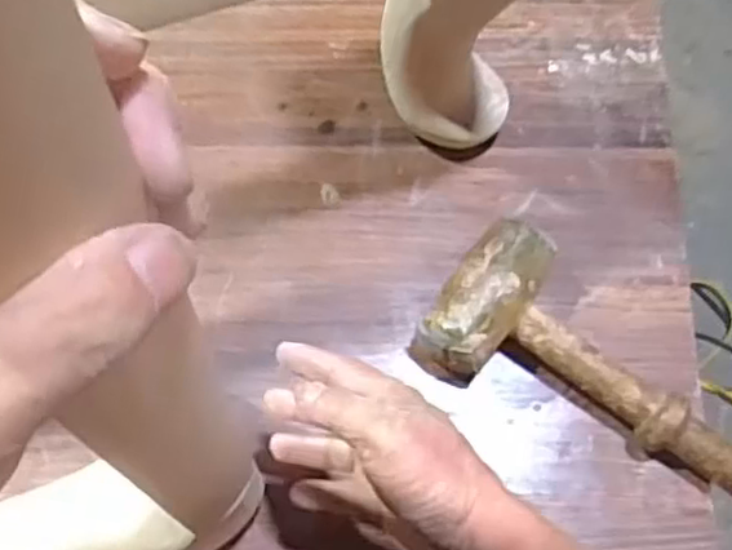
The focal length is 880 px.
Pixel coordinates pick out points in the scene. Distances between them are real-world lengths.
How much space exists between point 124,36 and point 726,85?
5.264ft

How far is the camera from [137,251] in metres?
0.185

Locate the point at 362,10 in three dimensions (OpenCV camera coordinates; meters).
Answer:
(-0.005, -0.223, 0.785)

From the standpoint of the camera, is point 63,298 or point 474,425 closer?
point 63,298

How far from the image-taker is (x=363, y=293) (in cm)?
69.2

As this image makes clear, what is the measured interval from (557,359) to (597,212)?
0.449 feet

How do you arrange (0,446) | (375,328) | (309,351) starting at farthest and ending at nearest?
(375,328) > (309,351) > (0,446)

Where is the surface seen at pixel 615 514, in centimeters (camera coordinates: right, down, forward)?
(17.8, 17.2, 62.6)

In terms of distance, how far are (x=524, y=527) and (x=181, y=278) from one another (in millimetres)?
279

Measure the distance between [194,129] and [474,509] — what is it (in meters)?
0.417

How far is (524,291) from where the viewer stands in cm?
62.9

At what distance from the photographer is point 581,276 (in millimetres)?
683

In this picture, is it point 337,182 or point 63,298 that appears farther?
point 337,182

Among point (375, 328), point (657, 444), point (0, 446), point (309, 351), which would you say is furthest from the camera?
point (375, 328)

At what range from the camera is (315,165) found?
0.718 meters

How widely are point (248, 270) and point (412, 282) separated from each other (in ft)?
0.419

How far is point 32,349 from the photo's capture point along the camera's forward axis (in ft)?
0.545

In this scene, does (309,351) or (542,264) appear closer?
(309,351)

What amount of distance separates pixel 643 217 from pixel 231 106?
0.339 metres

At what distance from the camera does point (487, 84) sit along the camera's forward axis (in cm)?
70.2

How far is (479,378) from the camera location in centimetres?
66.1

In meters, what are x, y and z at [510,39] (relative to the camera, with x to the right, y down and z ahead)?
(0.119, -0.193, 0.765)

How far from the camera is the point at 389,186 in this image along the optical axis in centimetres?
71.4
